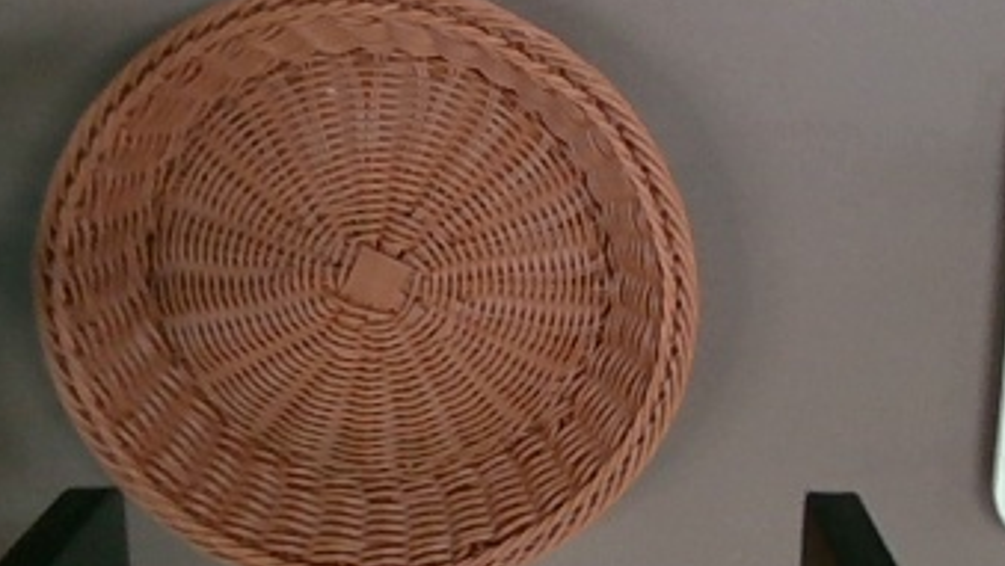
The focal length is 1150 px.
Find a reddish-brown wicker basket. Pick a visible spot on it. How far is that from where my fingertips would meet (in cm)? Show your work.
Where the fingertips would meet: at (474, 508), depth ≈ 16.3 cm
Reddish-brown wicker basket: at (369, 265), depth ≈ 54.3 cm
Forward = object depth - fingertip depth = 54.3 - 16.3 = 38.0 cm
Right of the fingertips ≈ -7.8 cm
Down from the fingertips ≈ 0.7 cm
Straight-line distance = √(forward² + right² + down²) = √(38.0² + (-7.8)² + 0.7²) = 38.8 cm
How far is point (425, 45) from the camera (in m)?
0.505
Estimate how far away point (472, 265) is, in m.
0.544
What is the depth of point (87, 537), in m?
0.135
